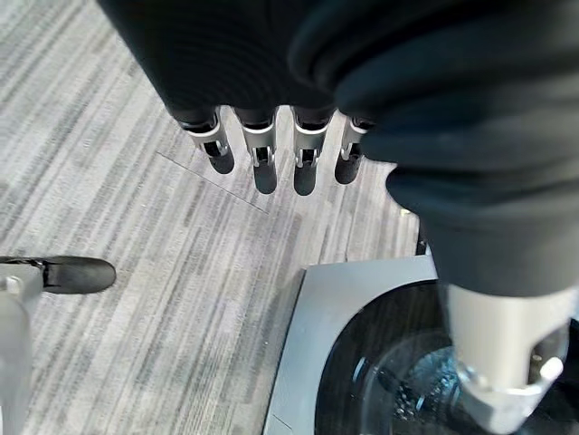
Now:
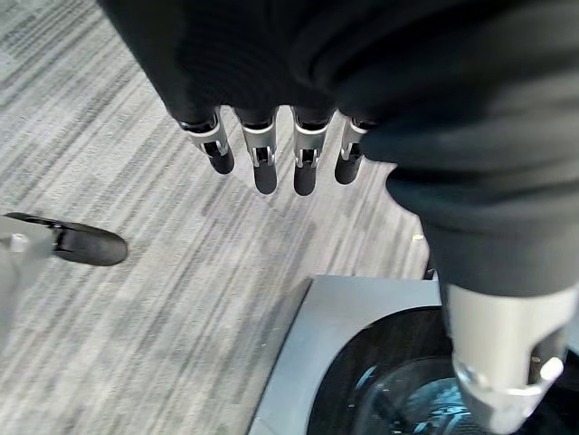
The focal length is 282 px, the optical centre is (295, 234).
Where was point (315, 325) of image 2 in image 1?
[313, 316]
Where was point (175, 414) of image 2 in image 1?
[189, 424]
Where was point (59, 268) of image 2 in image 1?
[51, 303]
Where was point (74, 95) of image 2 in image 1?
[35, 129]
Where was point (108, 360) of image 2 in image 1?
[114, 383]
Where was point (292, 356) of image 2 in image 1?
[296, 349]
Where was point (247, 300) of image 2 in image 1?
[243, 302]
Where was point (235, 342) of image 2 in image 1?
[238, 344]
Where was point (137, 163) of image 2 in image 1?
[110, 186]
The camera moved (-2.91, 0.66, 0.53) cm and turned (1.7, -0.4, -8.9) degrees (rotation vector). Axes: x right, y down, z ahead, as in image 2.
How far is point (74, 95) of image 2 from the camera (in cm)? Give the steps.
Match in image 1: (35, 129)
Lens distortion: small
Without the rotation = (35, 129) rotated by (-1.7, 0.4, 8.9) degrees = (60, 101)
Disparity in x = 60 - 74 = -14 px
Pixels from centre = 60 - 295 = -235 px
Depth = (focal length · move right - pixels from centre · move ahead) / disparity = (282 · (-2.91) - (-235) · 0.53) / (-14) = (-820.62 - (-124.55)) / (-14) = -696.07 / (-14) = 49.7 cm
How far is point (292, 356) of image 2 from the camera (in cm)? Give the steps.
Match in image 1: (296, 349)
Lens distortion: small
Without the rotation = (296, 349) rotated by (-1.7, 0.4, 8.9) degrees = (279, 358)
Disparity in x = 279 - 292 = -13 px
Pixels from centre = 279 - 295 = -16 px
Depth = (focal length · move right - pixels from centre · move ahead) / disparity = (282 · (-2.91) - (-16) · 0.53) / (-13) = (-820.62 - (-8.48)) / (-13) = -812.14 / (-13) = 62.5 cm
